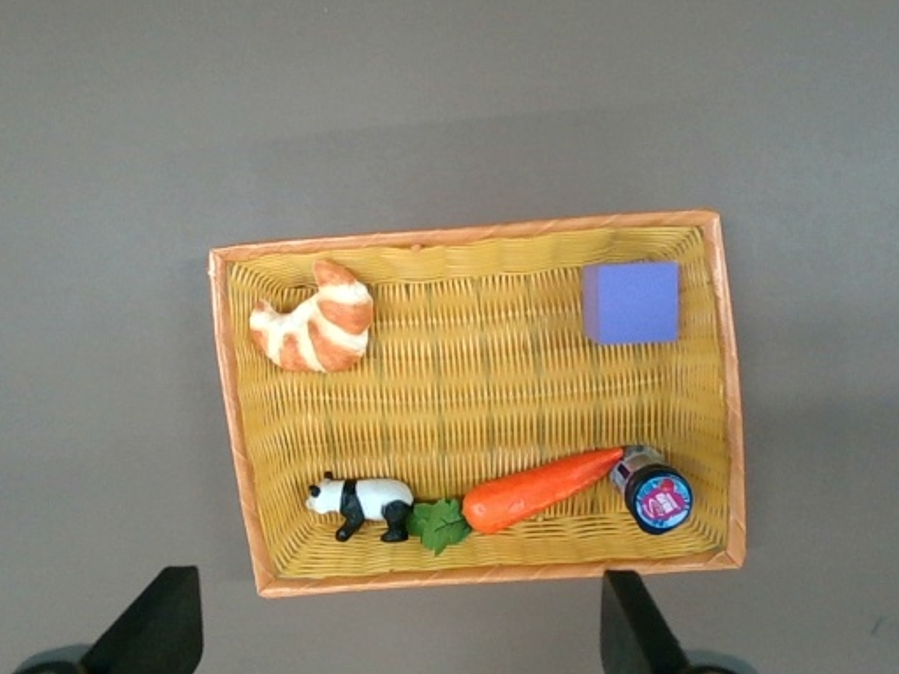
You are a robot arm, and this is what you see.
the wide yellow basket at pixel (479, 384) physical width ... 280 millimetres
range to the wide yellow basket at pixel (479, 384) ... 590 millimetres
